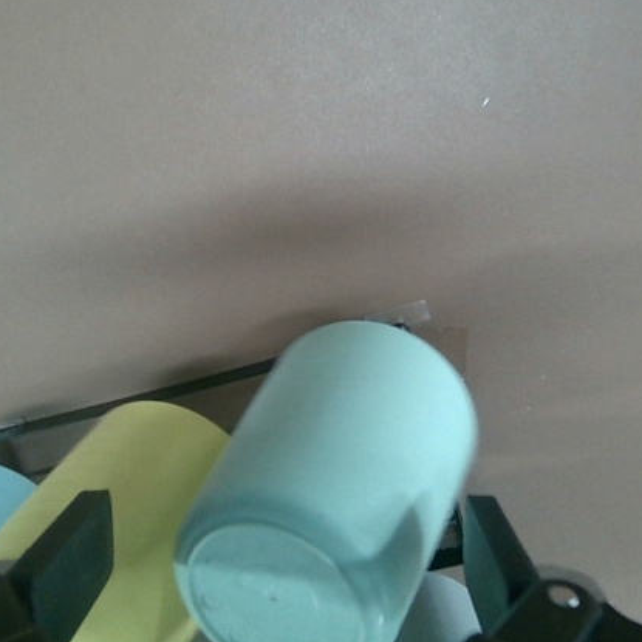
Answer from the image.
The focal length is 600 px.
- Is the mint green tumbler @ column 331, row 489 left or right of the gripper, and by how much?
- 1.0 cm to the right
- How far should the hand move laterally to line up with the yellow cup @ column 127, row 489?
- 4.9 cm to the left
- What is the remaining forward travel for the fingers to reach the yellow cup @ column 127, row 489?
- 0.9 cm
